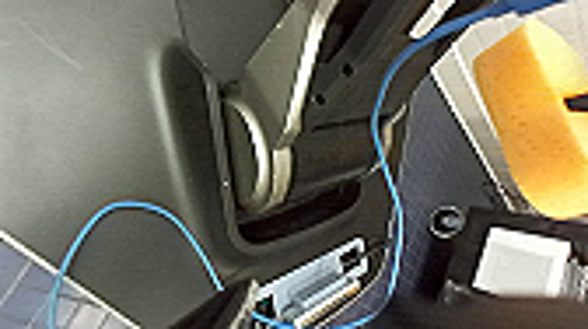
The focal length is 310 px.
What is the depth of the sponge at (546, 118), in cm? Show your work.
Physical size ≈ 19.2 cm
Endpoints: (515, 33), (581, 210)
Size in the image = √((581 - 515)² + (210 - 33)²) = 189 px
Depth = focal length × physical size / size in the image = 310 × 19.2 / 189 = 31.5 cm
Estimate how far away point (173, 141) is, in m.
0.30
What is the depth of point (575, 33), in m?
0.88
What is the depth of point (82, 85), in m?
0.26
